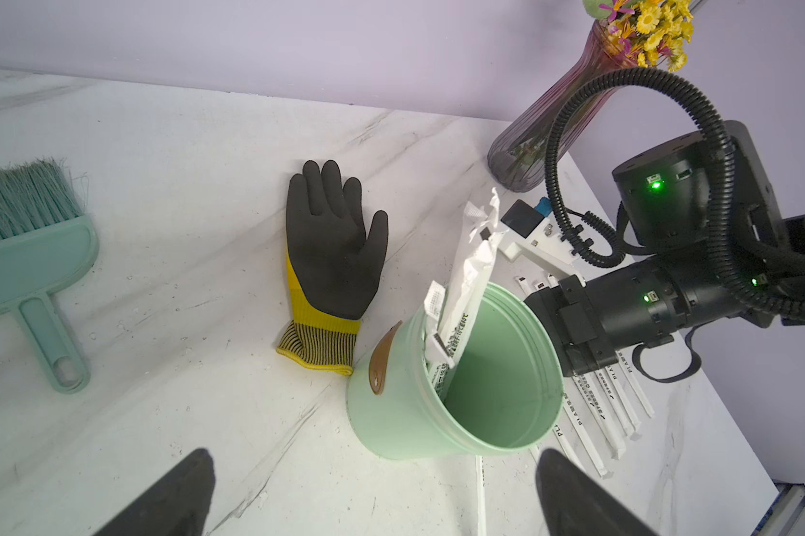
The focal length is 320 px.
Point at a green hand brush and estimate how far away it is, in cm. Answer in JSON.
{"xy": [9, 235], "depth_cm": 26.1}
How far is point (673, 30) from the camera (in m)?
0.371
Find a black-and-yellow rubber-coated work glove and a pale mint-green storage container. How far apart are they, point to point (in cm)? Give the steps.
Black-and-yellow rubber-coated work glove: at (336, 257), depth ≈ 35.6 cm
Pale mint-green storage container: at (513, 377), depth ≈ 24.4 cm
Gap in the image plane ≈ 17.4 cm
Depth gap = 35.6 − 24.4 = 11.2 cm
Total distance = √(gap in the image plane² + depth gap²) = √(17.4² + 11.2²) = 20.7 cm
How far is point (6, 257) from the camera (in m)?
0.255
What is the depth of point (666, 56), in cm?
39.9
